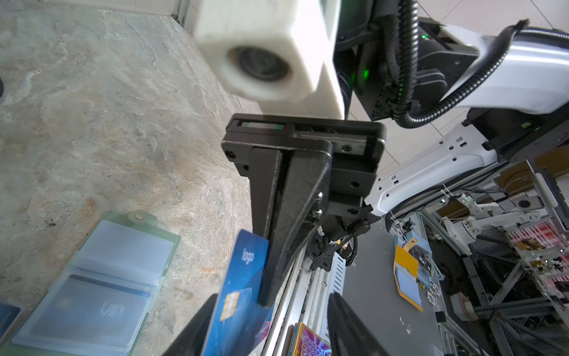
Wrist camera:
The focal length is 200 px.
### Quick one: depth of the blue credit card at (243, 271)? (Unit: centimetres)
Its depth is about 8.1 cm.

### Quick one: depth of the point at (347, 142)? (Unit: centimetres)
Its depth is about 11.7 cm.

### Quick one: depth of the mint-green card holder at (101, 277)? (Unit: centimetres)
Its depth is about 23.7 cm.

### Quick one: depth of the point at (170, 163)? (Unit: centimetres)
Its depth is about 37.9 cm.

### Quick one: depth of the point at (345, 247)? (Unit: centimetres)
Its depth is about 53.4 cm.

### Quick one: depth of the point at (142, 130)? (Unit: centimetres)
Its depth is about 38.1 cm.

